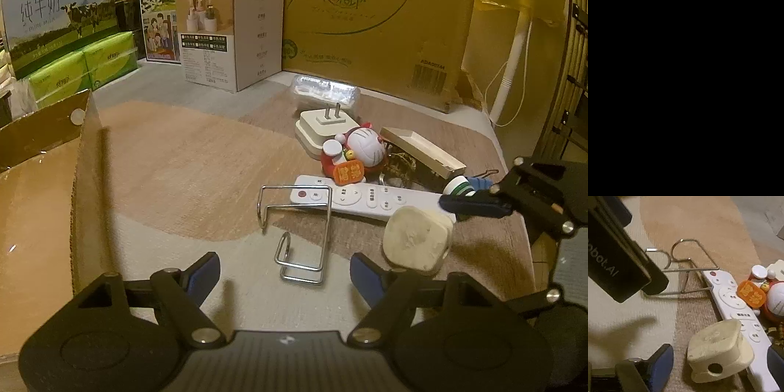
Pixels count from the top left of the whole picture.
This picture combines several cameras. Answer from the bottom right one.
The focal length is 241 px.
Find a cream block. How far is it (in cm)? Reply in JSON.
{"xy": [718, 351], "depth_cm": 12.4}
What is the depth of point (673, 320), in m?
0.193
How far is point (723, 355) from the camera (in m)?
0.124
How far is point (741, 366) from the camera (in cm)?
12.7
